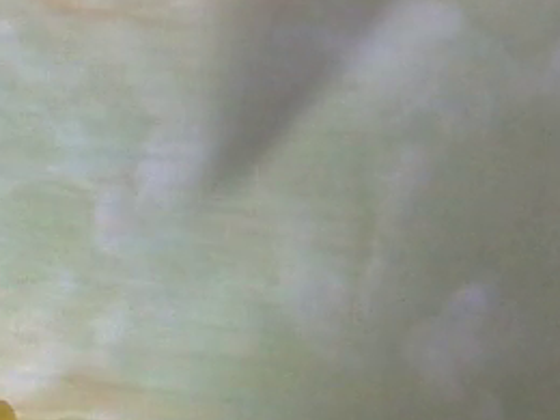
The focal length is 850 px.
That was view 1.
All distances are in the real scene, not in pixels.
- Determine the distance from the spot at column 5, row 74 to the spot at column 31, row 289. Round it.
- roughly 3 cm
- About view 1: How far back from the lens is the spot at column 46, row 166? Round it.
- roughly 11 cm
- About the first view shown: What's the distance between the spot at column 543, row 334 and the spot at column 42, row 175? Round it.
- roughly 7 cm
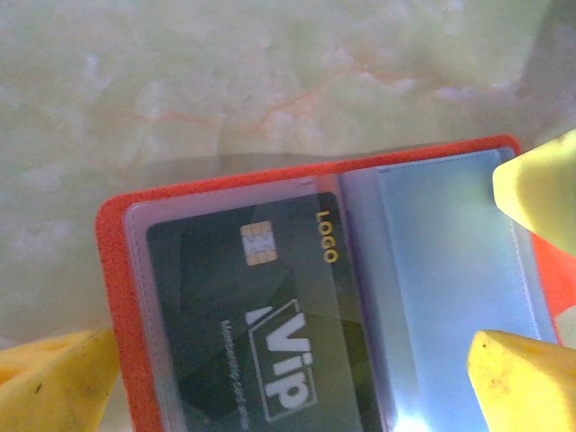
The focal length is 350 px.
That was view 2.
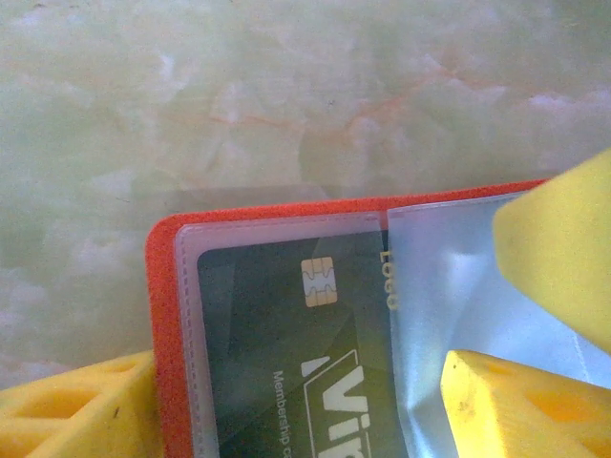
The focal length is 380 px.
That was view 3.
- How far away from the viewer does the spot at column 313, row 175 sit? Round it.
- roughly 11 cm
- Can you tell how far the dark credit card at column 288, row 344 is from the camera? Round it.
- roughly 9 cm
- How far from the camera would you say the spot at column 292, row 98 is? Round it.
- roughly 11 cm
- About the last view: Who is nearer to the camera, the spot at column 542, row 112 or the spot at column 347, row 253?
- the spot at column 347, row 253
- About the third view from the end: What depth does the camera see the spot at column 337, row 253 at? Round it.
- roughly 11 cm
